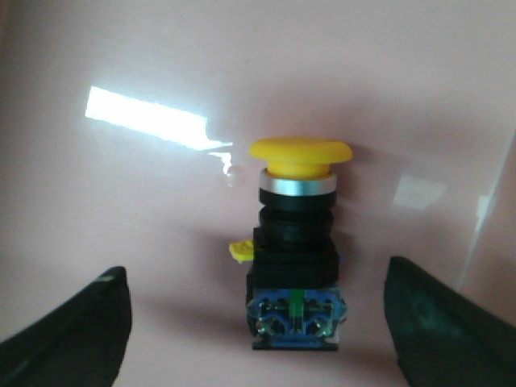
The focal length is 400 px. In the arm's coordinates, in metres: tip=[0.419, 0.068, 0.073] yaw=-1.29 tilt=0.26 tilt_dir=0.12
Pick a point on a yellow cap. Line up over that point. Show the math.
Yellow cap: pixel (294, 157)
Spot straight below the gripper: (261, 265)
Error right in the picture: about 0.012 m
Error up in the picture: about 0.038 m
Picture right, in the arm's axes = (cos(yaw), sin(yaw)) = (cos(-1.29), sin(-1.29)) = (0.277, -0.961)
Picture up, in the arm's axes = (-sin(yaw), cos(yaw)) = (0.961, 0.277)
Move = error right * picture right + error up * picture up = 0.012 * (0.277, -0.961) + 0.038 * (0.961, 0.277) = (0.040, -0.001) m
Goal = tip + move = (0.419, 0.068) + (0.040, -0.001) = (0.459, 0.067) m
Distance to move = sqrt(0.040^2 + (-0.001)^2) = 0.040 m
Lined up before moving (within 0.02 m)? 0.040 >= 0.02, so no
